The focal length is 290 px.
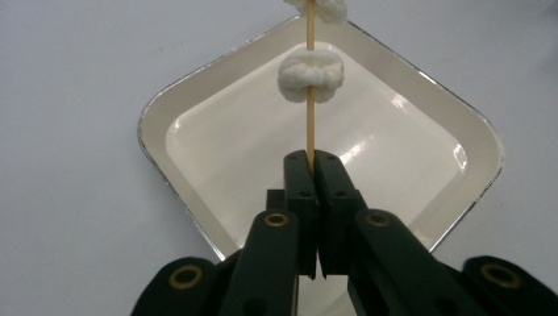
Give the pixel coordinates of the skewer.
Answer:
[309, 129]

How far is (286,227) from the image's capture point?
66 mm

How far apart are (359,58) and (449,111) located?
6.5cm

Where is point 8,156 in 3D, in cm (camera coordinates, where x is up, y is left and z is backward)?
(0.1, 15.1, -15.8)

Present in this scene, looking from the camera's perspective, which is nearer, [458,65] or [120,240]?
[120,240]

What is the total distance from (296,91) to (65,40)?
0.204m

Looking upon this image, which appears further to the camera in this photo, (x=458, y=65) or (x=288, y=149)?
(x=458, y=65)

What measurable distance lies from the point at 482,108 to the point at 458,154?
4.5 centimetres

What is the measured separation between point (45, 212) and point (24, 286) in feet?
0.113

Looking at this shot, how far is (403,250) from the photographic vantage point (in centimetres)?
5.6

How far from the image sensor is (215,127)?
16.8cm

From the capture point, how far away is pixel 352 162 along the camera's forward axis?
0.158 meters

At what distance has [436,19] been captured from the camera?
22.1cm

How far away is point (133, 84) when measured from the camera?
184 millimetres

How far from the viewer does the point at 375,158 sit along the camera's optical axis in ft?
0.523

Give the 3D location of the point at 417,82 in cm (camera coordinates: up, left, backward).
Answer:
(4.5, -8.3, -17.0)

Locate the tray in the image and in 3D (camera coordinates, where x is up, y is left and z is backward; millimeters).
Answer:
(217, 141), at (10, 35, -163)

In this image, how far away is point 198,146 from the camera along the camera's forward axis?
16.1cm

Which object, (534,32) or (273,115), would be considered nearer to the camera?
(273,115)
